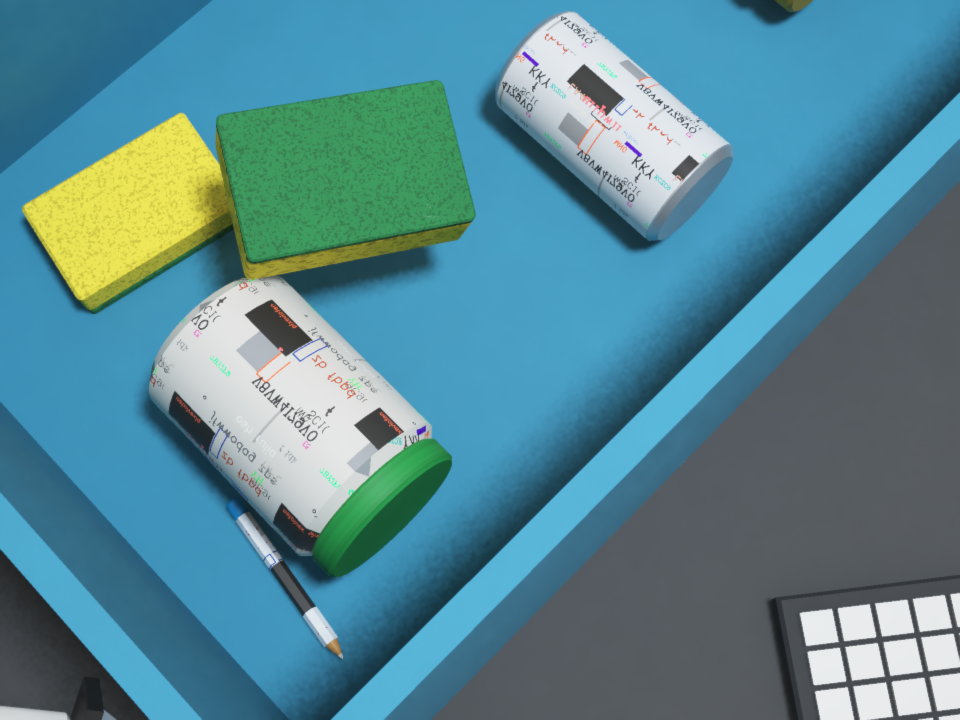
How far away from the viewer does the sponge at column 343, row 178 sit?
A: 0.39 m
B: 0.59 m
B: 0.59 m
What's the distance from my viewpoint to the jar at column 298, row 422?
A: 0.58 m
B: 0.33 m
A: 0.58 m
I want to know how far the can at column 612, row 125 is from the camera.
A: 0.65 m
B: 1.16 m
A: 0.65 m
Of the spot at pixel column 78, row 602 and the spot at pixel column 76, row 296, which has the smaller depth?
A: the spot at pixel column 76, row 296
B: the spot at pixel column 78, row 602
B: the spot at pixel column 78, row 602
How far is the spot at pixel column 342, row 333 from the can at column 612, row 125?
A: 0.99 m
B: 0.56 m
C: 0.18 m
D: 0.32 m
C: 0.18 m
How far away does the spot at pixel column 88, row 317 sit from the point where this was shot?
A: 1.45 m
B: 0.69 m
B: 0.69 m
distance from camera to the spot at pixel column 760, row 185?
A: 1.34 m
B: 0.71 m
B: 0.71 m
